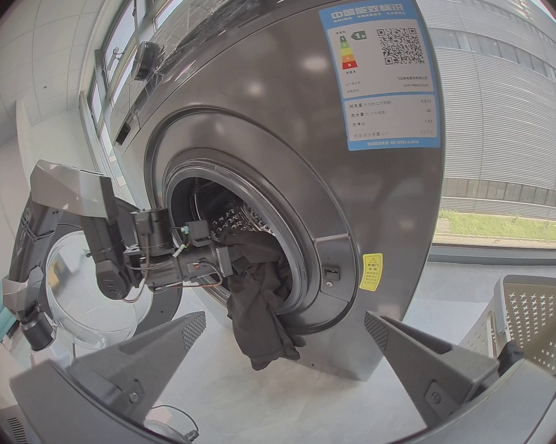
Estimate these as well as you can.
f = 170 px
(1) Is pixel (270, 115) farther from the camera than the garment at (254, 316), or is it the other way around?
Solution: garment at (254, 316)
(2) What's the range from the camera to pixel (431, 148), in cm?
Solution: 8.6
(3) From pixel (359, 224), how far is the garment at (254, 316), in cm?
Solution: 26.4
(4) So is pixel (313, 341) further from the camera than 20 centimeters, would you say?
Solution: yes
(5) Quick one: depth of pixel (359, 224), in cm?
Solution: 14.2
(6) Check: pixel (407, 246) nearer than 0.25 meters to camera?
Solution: yes
